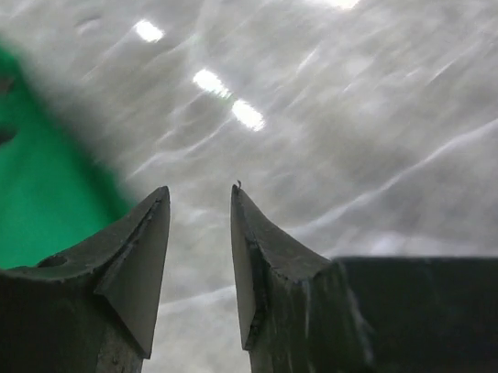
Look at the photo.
So is the green cloth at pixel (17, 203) left of the fingers, or right of them? Use a full sentence.
Relative to the end effector, the green cloth falls on the left.

How far to go forward till I'm level with the green cloth? Use a full sentence.
The fingertips would draw level with the green cloth after a forward move of 7.8 centimeters.

